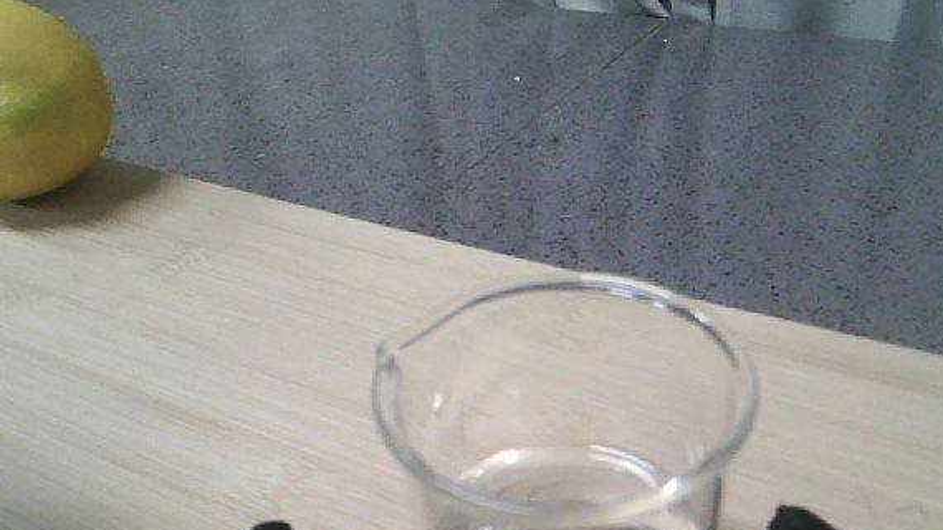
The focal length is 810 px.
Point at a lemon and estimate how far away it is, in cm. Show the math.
Position in the image: (53, 83)
Opposite edges: (56, 19), (56, 186)
Size in pixels = 186 − 19 = 167 px
Actual size ≈ 5.4 cm
Distance from the camera = focal length × actual size ÷ size in pixels = 810 × 5.4 ÷ 167 = 26.2 cm
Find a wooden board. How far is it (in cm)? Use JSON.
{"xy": [192, 327], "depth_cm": 22.7}
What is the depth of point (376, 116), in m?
0.402
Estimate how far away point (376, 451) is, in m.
0.180
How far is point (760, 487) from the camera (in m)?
0.165
